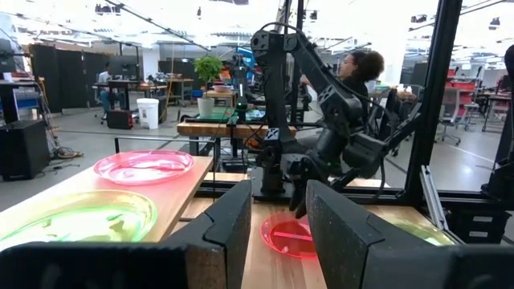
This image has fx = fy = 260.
How far sideways must you move the gripper to be aligned with the pink plate at <136, 168>? Answer in a sentence.
The horizontal offset in the image from the tool tip to the pink plate at <136, 168> is 0.22 metres to the left.

Is the pink plate at <136, 168> beyond where the jaws end up after a 0.2 metres advance along their pointing direction? (yes/no)
Yes

